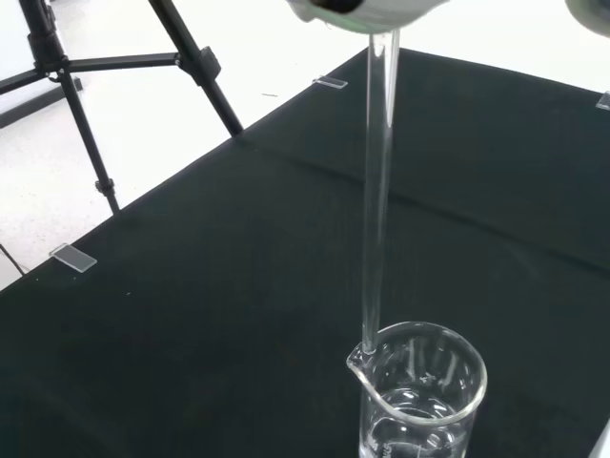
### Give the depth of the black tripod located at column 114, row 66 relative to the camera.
In camera coordinates, the black tripod located at column 114, row 66 has a depth of 71.0 centimeters.

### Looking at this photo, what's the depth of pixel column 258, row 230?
As far as I can tell, pixel column 258, row 230 is 57.0 centimeters from the camera.

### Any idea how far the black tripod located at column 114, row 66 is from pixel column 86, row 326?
The distance from the black tripod located at column 114, row 66 to pixel column 86, row 326 is 36.3 centimeters.

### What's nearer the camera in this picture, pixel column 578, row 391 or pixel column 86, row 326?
Out of pixel column 578, row 391 and pixel column 86, row 326, closest to the camera is pixel column 578, row 391.

